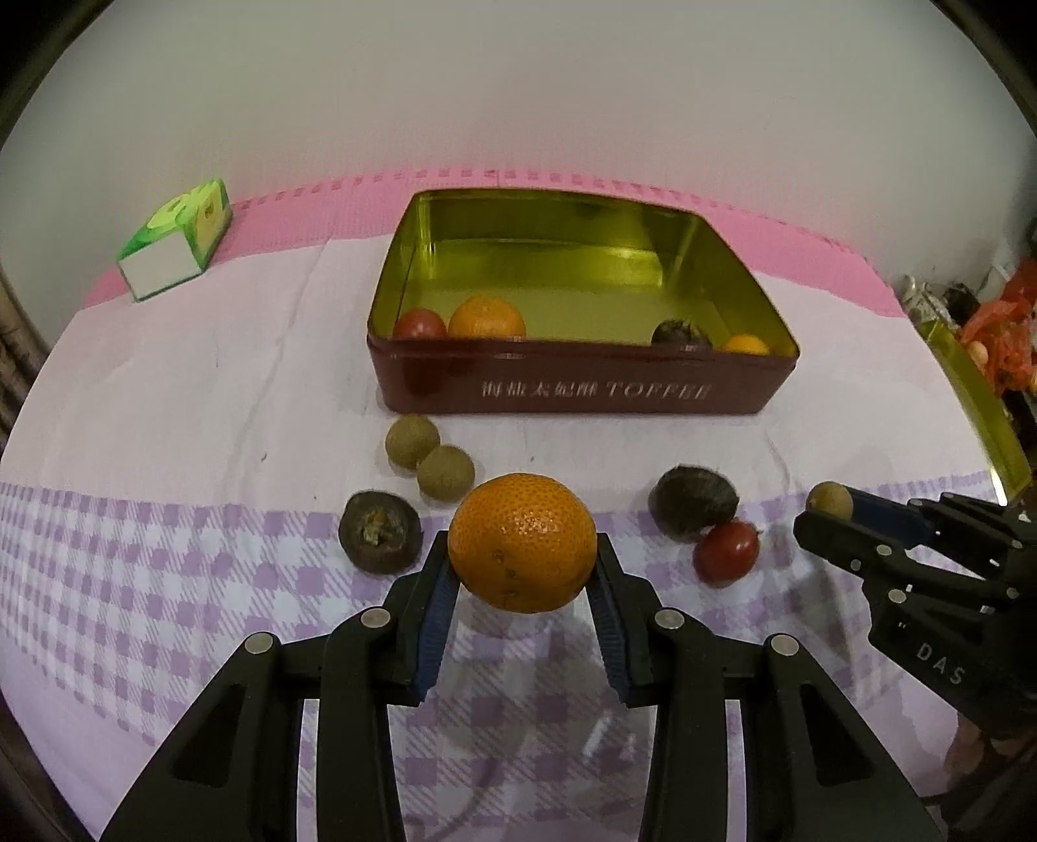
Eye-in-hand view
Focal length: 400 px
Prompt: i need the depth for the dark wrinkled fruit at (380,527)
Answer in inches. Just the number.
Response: 5.8

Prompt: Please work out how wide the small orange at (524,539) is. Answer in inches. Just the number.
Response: 1.5

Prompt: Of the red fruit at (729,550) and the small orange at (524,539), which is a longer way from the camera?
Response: red fruit

